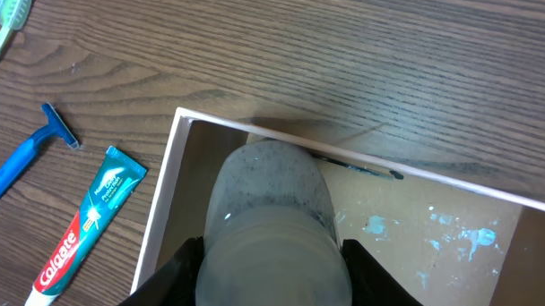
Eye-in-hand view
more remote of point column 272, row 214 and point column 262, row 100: point column 262, row 100
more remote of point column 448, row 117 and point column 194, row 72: point column 194, row 72
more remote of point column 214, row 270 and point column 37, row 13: point column 37, row 13
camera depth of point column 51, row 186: 24.4 cm
